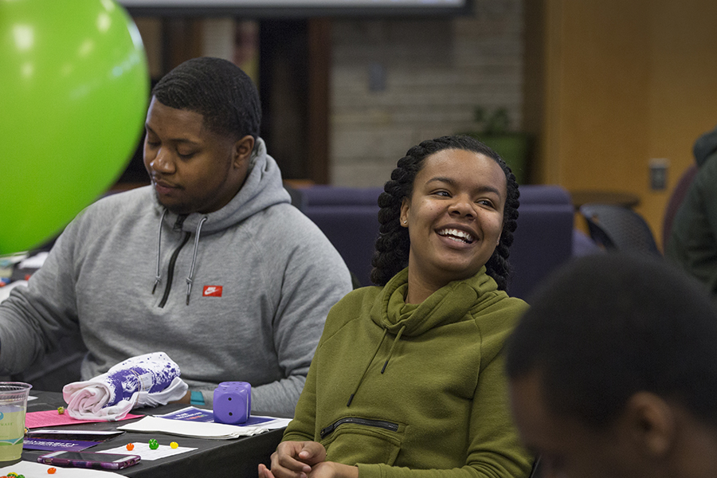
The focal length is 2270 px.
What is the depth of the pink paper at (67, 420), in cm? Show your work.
Endpoints: (25, 426), (143, 414)
Physical size: about 16.3 cm
Apparent size = sqrt((143 - 25)^2 + (426 - 414)^2) = 119 px
Depth = focal length * physical size / apparent size = 2270 * 16.3 / 119 = 310.9 cm
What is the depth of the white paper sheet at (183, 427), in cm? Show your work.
Endpoints: (118, 428), (266, 430)
Physical size: about 20.2 cm
Apparent size = sqrt((266 - 118)^2 + (430 - 428)^2) = 148 px
Depth = focal length * physical size / apparent size = 2270 * 20.2 / 148 = 309.8 cm
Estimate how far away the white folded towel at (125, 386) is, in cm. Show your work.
Endpoints: (66, 409), (180, 371)
Physical size: about 16.7 cm
Apparent size = sqrt((180 - 66)^2 + (409 - 371)^2) = 120 px
Depth = focal length * physical size / apparent size = 2270 * 16.7 / 120 = 315.9 cm
